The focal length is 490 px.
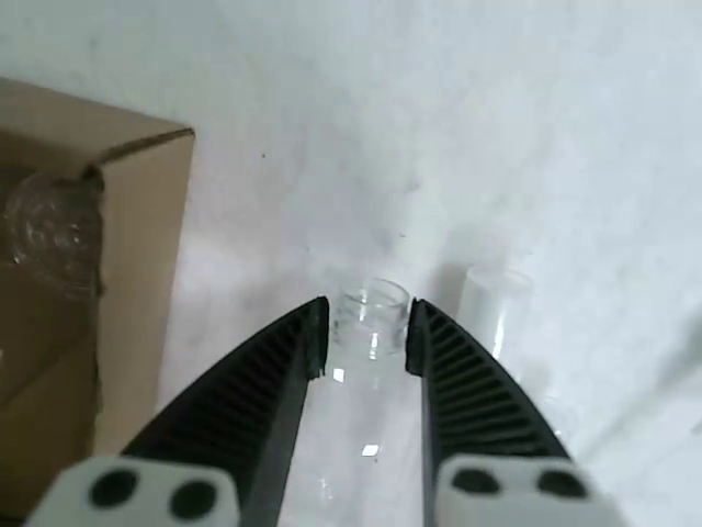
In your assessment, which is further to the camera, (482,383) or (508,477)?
(482,383)

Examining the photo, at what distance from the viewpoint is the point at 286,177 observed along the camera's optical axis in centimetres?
13.9

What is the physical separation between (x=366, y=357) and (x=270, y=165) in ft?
0.21

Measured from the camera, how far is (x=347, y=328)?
147 mm

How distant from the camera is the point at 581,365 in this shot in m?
0.16

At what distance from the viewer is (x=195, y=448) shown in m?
0.09

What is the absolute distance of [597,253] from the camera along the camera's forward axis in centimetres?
14.5

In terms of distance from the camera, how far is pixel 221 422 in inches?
3.64

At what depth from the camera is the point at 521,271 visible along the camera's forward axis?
0.481 ft

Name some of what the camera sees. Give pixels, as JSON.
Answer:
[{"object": "clear cap", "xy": [494, 298]}]

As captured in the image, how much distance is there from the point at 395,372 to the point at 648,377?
0.261ft

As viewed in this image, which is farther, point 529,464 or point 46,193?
point 46,193

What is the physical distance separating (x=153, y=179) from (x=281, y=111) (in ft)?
0.14

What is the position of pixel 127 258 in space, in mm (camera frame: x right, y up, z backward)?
(-48, 1, -102)

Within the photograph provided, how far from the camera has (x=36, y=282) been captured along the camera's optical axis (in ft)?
0.47

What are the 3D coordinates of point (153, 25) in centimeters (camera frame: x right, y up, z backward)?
(-5.3, 6.0, -12.6)

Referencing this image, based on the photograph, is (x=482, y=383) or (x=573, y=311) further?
(x=573, y=311)

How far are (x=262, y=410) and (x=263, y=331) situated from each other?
2.6 cm
